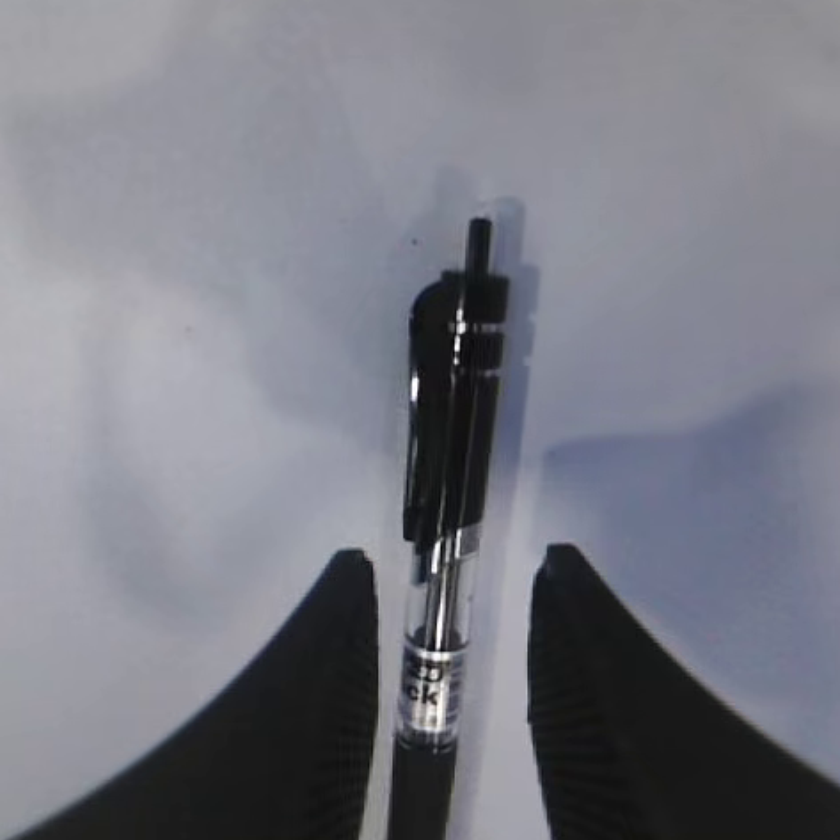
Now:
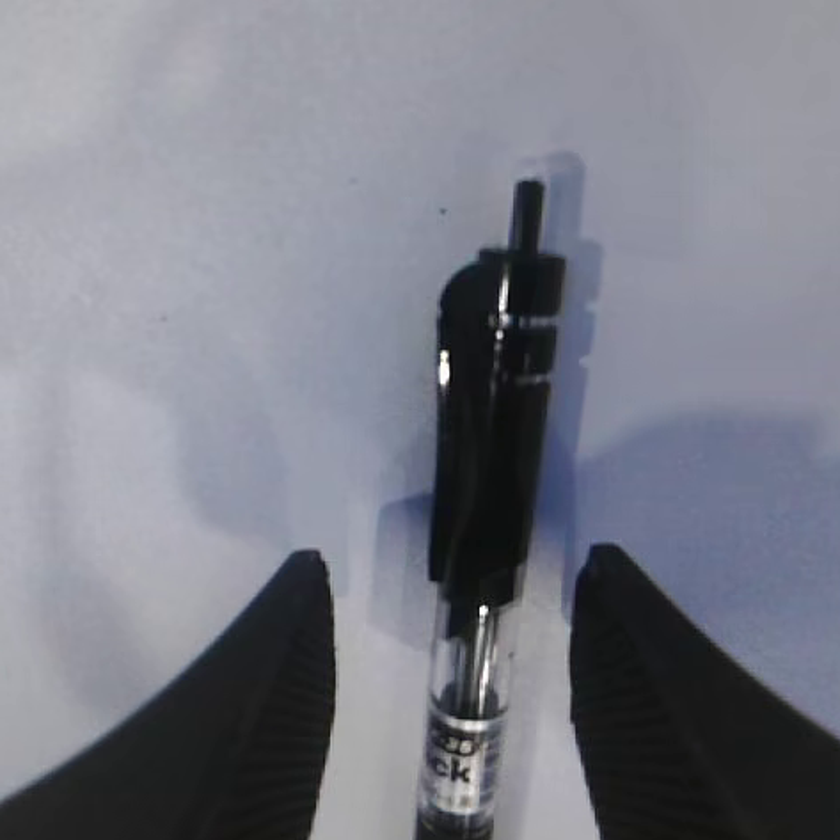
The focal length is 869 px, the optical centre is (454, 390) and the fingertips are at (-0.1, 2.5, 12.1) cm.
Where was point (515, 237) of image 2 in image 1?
[470, 262]
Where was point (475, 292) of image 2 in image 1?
[438, 305]
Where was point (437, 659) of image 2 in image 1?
[411, 602]
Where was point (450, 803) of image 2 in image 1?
[421, 723]
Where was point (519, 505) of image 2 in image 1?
[475, 474]
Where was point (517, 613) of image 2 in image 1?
[475, 563]
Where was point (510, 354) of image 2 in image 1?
[466, 353]
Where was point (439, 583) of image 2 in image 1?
[412, 541]
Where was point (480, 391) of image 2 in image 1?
[443, 382]
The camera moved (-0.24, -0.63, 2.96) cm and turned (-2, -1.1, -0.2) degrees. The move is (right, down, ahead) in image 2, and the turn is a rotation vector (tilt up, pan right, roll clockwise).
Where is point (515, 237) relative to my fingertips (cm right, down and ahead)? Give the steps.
Same point in image 1: (470, 262)
Lens distortion: small
With the camera's turn undone = (470, 262) rotated by (2, 1.1, 0.2) degrees = (487, 231)
Disparity in x = 487 - 515 = -28 px
Pixels from centre = 487 - 454 = 33 px
Depth = (focal length × move right - pixels from centre × move ahead) / disparity = (869 × (-0.24) - 33 × 2.96) / (-28) = (-208.56 - 97.68) / (-28) = -306.24 / (-28) = 10.9 cm
Right of the camera = (x - centre x) × depth / focal length = (515 - 454) × 10.9 / 869 = 0.8 cm
Down from the camera = (y - centre y) × depth / focal length = (237 - 390) × 10.9 / 869 = -1.9 cm
Offset = (right, down, depth) - fingertips = (0.8, -1.9, 10.9) - (-0.1, 2.5, 12.1) = (0.9, -4.4, -1.2) cm
If I closed now, would that point be between the fingertips? no
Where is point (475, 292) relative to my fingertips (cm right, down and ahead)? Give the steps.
Same point in image 1: (438, 305)
Lens distortion: small
With the camera's turn undone = (438, 305) rotated by (2, 1.1, 0.2) degrees = (455, 274)
Disparity in x = 455 - 475 = -20 px
Pixels from centre = 455 - 454 = 1 px
Depth = (focal length × move right - pixels from centre × move ahead) / disparity = (869 × (-0.24) - 1 × 2.96) / (-20) = (-208.56 - 2.96) / (-20) = -211.52 / (-20) = 10.6 cm
Right of the camera = (x - centre x) × depth / focal length = (475 - 454) × 10.6 / 869 = 0.3 cm
Down from the camera = (y - centre y) × depth / focal length = (292 - 390) × 10.6 / 869 = -1.2 cm
Offset = (right, down, depth) - fingertips = (0.3, -1.2, 10.6) - (-0.1, 2.5, 12.1) = (0.4, -3.7, -1.5) cm
If I closed now, would that point be between the fingertips? no
